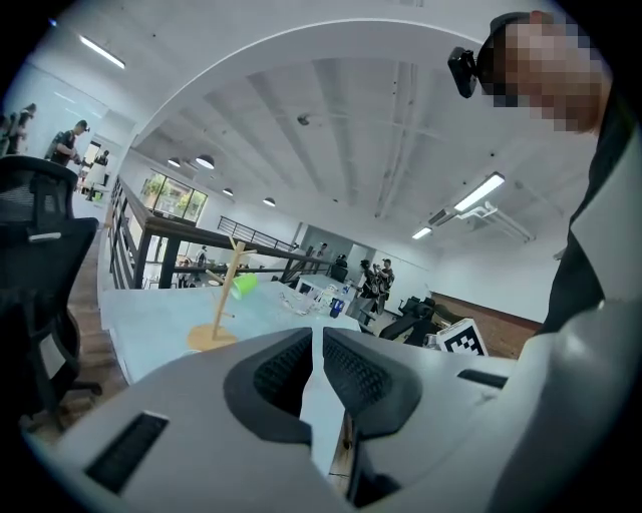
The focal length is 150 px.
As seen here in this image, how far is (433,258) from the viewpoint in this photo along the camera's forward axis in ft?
16.488

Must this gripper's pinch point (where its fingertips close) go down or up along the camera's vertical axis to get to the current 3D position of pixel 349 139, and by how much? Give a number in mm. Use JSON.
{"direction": "up", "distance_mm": 2484}

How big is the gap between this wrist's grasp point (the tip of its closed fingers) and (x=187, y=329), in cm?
55.6

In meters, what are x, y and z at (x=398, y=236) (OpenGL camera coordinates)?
(2.928, 0.596, -5.299)

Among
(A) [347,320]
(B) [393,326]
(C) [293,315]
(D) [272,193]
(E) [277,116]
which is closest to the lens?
(C) [293,315]

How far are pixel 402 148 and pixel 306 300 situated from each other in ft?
10.177

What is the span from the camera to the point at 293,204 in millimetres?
5582

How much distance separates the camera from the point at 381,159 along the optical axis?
2.955m

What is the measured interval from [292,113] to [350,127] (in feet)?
4.199

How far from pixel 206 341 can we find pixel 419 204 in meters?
5.152

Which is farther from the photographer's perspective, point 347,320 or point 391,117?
point 391,117

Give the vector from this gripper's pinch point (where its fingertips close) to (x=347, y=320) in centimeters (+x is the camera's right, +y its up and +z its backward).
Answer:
(20.8, -47.5, -101.8)

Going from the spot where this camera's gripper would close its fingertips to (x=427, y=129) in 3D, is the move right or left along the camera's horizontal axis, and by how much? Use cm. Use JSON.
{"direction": "right", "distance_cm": 170.4}

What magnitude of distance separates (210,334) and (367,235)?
5.433 metres

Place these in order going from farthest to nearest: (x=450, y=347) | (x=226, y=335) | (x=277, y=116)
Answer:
(x=277, y=116), (x=226, y=335), (x=450, y=347)

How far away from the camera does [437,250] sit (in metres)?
5.049

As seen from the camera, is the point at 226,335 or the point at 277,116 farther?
the point at 277,116

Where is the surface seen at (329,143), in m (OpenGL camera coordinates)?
(0.225, 2.593, -3.162)

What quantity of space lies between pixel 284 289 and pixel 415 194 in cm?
417.7

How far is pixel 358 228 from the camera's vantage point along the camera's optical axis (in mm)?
5395

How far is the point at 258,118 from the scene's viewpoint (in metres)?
2.822

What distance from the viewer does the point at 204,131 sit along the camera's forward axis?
9.810 feet

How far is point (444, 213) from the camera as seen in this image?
2.644 m

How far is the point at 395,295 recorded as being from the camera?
496.4 centimetres

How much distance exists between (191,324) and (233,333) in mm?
155

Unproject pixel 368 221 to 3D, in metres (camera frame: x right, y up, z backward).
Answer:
(1.793, 1.148, -5.430)

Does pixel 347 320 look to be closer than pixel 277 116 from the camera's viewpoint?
Yes
